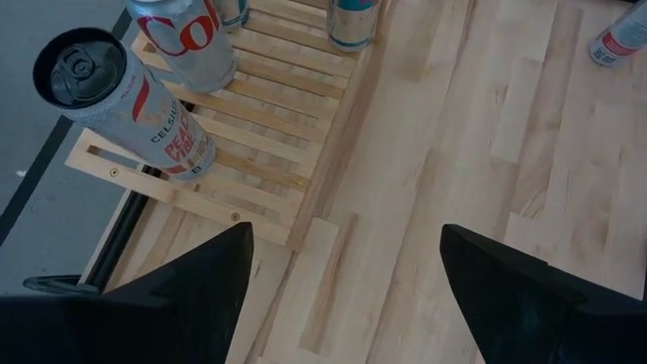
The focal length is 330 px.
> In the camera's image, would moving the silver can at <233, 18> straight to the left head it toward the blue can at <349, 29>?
No.
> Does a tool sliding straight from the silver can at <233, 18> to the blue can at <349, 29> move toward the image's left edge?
No.
